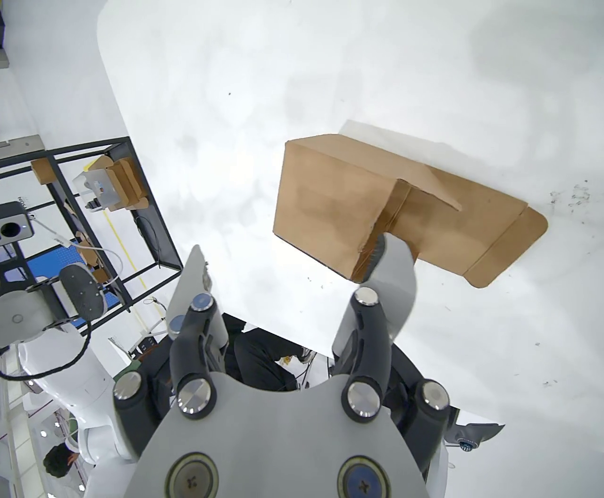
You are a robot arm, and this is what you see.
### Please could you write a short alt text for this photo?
A robotic gripper hovers over an open cardboard box lying on a white table.

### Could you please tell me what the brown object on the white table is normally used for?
It is a cardboard box, normally used for packing, storing or shipping things.

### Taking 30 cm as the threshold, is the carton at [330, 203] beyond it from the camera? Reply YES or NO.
NO

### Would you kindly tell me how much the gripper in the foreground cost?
The photo can't show its price.

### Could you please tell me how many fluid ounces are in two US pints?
32 US fluid ounces.

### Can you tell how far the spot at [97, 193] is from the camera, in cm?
111.7

